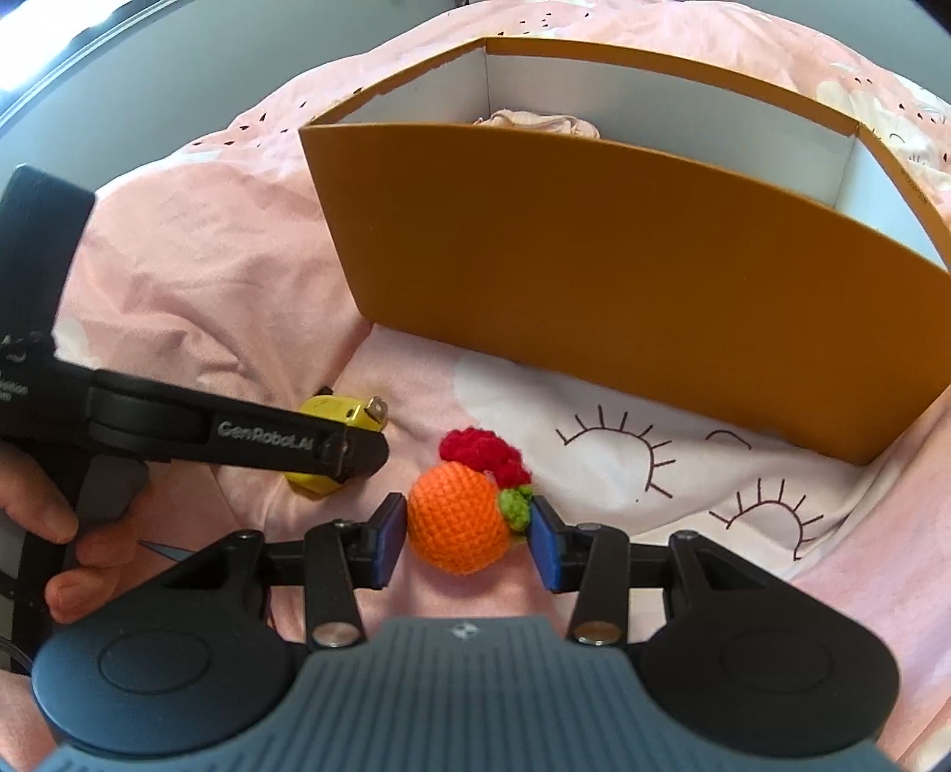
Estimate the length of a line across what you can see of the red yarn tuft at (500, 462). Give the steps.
Real span: about 3.1 cm
Endpoints: (446, 435), (531, 477)
Apparent span = sqrt((531 - 446)^2 + (477 - 435)^2) = 95 px
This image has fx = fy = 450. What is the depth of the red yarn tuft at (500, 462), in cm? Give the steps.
Depth = focal length * real span / apparent span = 450 * 3.1 / 95 = 14.7 cm
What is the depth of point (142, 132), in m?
0.83
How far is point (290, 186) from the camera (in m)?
0.26
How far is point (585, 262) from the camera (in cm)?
15.6
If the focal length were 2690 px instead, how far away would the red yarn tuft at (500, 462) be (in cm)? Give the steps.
Depth = focal length * real span / apparent span = 2690 * 3.1 / 95 = 87.8 cm
